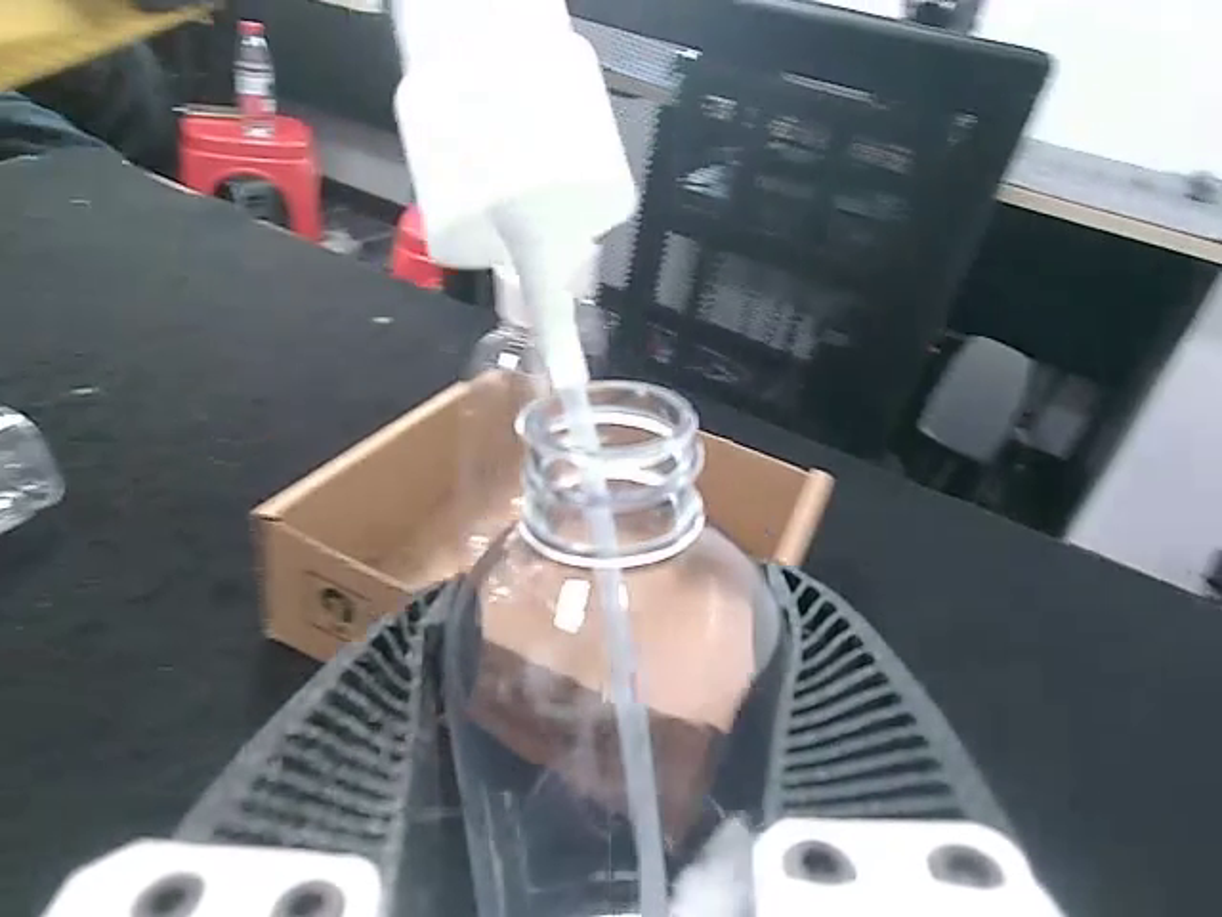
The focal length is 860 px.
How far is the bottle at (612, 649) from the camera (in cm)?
11.0
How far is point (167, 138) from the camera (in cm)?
144.4
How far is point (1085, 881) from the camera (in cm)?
25.9
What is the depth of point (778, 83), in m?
0.55
